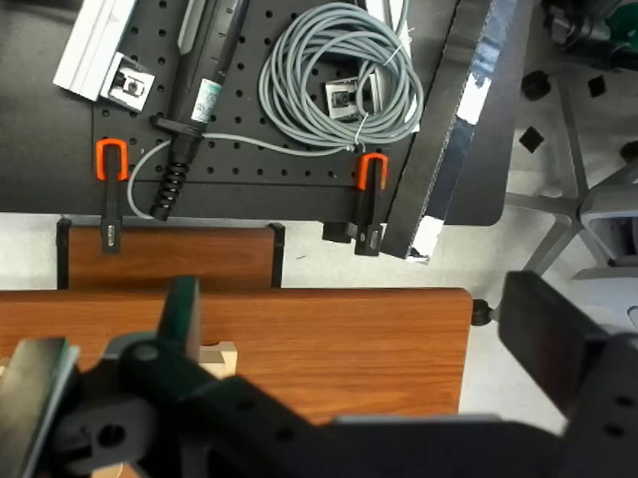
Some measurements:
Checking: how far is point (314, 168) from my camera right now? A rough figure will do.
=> 58 centimeters
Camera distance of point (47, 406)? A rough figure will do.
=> 9 centimeters
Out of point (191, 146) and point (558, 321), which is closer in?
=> Point (558, 321)
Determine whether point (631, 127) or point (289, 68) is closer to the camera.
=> Point (289, 68)
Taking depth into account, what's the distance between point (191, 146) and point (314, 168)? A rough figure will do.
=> 13 centimeters
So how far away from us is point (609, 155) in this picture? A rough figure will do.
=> 163 centimeters
